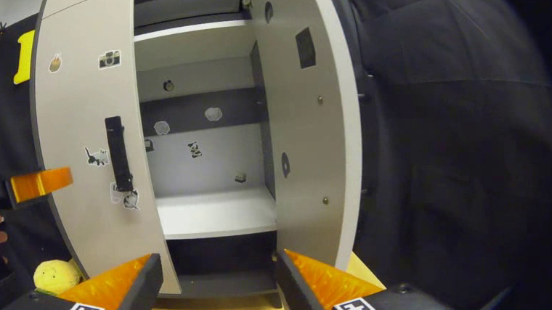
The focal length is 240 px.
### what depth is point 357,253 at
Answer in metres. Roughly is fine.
roughly 1.04 m

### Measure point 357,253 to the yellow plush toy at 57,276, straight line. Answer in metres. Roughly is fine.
roughly 1.27 m

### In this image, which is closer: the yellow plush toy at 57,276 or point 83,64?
point 83,64

